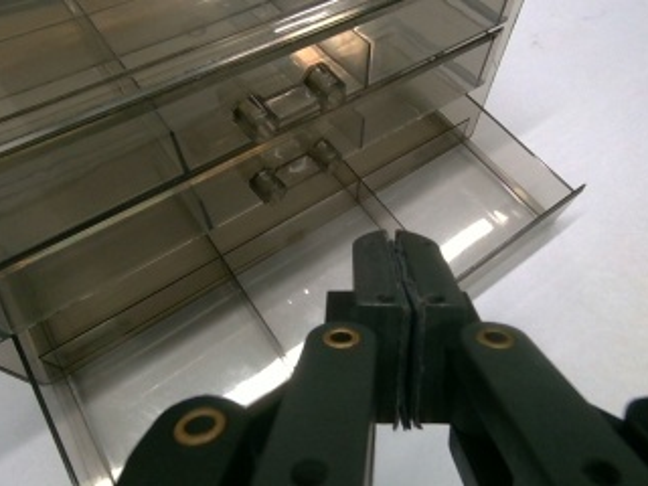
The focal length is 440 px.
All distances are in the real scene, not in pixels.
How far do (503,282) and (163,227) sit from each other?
0.486ft

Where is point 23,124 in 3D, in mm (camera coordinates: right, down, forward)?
(-70, -28, 106)

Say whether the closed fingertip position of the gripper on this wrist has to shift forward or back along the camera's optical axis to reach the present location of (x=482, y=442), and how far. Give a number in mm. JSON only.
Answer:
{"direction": "back", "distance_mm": 46}

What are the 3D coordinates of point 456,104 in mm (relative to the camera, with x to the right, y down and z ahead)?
(64, -67, 209)

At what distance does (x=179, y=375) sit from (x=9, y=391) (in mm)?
64

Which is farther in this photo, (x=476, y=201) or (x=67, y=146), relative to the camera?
(x=476, y=201)

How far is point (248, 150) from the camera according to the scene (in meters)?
0.15

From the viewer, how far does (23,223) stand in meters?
0.12

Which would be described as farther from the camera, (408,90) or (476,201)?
(476,201)

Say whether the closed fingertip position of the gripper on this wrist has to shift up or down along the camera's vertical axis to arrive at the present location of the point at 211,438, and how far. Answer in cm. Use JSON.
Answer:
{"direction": "down", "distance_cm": 1.7}

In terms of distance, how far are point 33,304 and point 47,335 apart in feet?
0.07

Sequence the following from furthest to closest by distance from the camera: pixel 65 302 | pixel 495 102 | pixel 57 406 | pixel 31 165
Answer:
pixel 495 102
pixel 57 406
pixel 65 302
pixel 31 165

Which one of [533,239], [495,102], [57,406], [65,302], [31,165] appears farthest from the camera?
[495,102]

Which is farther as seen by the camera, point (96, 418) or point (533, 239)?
point (533, 239)

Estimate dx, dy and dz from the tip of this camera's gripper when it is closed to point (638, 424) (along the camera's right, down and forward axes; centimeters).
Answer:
(2.6, 1.6, -5.8)

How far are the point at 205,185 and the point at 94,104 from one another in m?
0.04

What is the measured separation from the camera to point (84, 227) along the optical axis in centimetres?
13.0

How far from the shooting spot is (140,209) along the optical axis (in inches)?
5.42

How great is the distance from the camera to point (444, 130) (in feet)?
0.73

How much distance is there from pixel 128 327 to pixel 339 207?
10.5cm

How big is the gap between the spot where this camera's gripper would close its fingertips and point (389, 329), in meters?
0.04

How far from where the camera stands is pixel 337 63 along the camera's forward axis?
0.14 m

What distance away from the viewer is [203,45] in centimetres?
12.5

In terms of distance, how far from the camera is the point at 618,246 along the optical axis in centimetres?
21.1

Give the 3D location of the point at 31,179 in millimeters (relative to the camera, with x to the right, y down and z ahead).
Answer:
(-72, -16, 111)

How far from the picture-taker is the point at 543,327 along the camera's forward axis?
0.621 feet

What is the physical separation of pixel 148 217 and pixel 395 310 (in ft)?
0.32
